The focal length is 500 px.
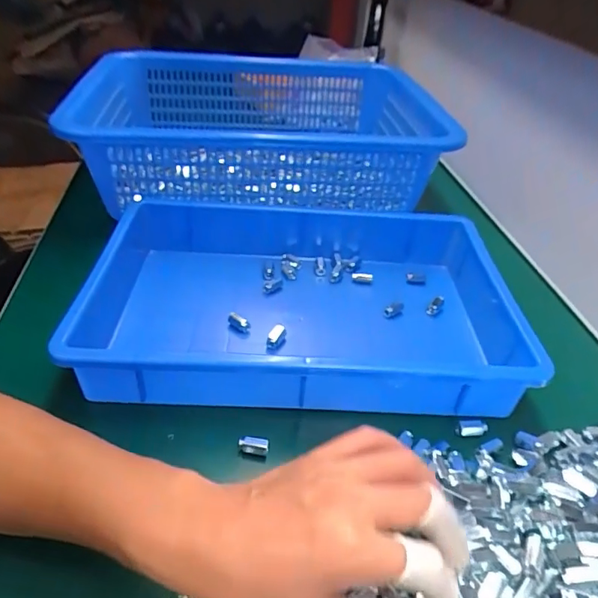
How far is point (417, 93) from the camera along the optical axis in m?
0.678

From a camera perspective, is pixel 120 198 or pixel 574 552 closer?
pixel 574 552

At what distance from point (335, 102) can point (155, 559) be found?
737mm

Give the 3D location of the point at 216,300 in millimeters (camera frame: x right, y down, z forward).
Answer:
(-80, 1, 489)

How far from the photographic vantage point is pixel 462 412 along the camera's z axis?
1.298 ft

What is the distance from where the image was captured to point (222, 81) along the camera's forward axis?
76.5cm

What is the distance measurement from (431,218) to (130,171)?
32.9 cm

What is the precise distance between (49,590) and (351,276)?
37.2 cm

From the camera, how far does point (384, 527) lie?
229 millimetres

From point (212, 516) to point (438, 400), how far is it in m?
0.209

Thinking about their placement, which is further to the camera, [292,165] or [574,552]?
[292,165]

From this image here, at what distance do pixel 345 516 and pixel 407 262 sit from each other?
1.254 ft

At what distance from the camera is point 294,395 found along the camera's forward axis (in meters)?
0.376

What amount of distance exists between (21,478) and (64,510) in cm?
3.3

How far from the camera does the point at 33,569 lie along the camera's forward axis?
11.36 inches

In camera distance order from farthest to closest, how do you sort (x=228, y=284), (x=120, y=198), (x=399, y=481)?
1. (x=120, y=198)
2. (x=228, y=284)
3. (x=399, y=481)

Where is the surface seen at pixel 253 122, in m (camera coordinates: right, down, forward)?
(-0.072, -0.279, 0.794)

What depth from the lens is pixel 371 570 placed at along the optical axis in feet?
0.710

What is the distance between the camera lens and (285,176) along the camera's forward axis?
595mm

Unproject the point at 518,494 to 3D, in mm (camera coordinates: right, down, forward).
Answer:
(146, 130, 334)

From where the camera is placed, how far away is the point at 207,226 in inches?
21.42

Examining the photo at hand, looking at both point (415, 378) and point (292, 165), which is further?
point (292, 165)

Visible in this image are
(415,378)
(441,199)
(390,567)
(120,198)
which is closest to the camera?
(390,567)
